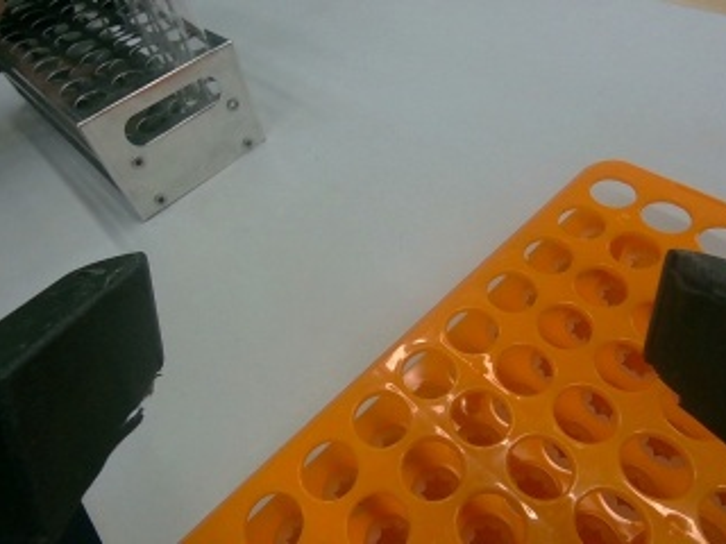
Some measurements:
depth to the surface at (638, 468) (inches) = 5.6
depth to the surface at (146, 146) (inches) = 11.4
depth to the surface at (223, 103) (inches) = 12.2
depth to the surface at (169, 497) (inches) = 8.1
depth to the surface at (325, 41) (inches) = 16.7
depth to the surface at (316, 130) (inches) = 13.7
